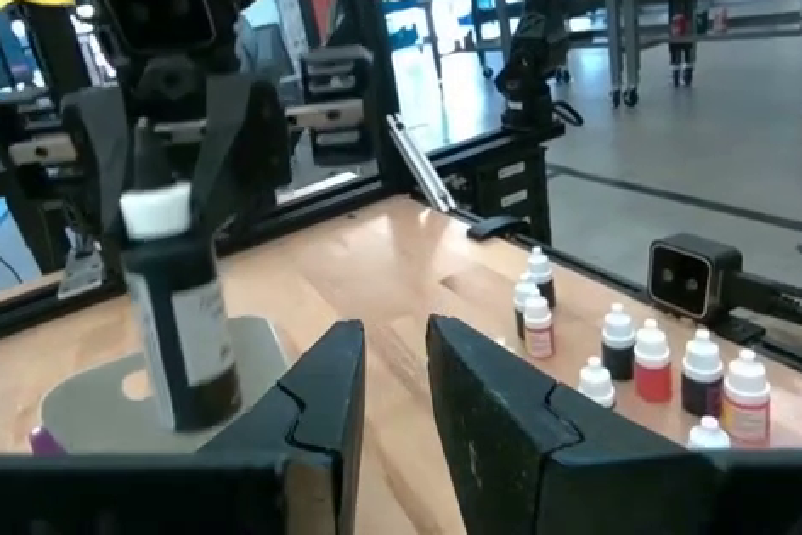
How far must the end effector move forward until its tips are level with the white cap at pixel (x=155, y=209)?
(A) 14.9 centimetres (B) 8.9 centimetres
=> (B) 8.9 centimetres
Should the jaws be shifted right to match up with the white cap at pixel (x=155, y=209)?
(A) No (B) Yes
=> (A) No
